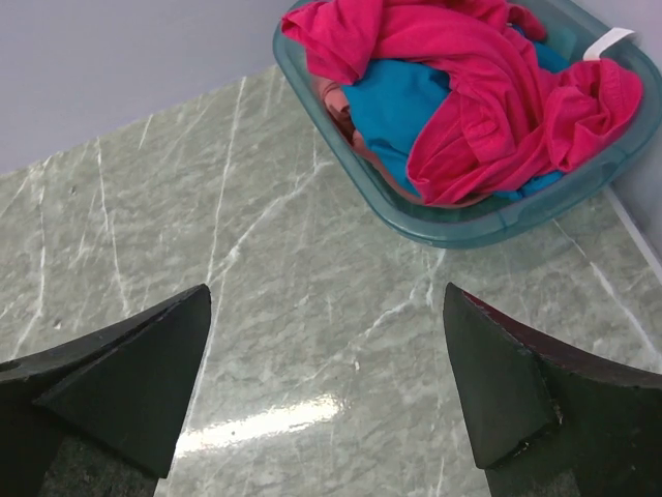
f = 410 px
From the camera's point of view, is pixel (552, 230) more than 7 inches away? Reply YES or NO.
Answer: YES.
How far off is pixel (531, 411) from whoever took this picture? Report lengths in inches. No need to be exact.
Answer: ~3 inches.
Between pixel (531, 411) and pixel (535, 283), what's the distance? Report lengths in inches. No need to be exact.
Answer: ~12 inches.
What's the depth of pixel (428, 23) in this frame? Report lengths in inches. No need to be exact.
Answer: ~13 inches.
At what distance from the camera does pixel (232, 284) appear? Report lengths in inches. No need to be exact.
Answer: ~17 inches.
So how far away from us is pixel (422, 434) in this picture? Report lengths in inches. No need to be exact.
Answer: ~13 inches.
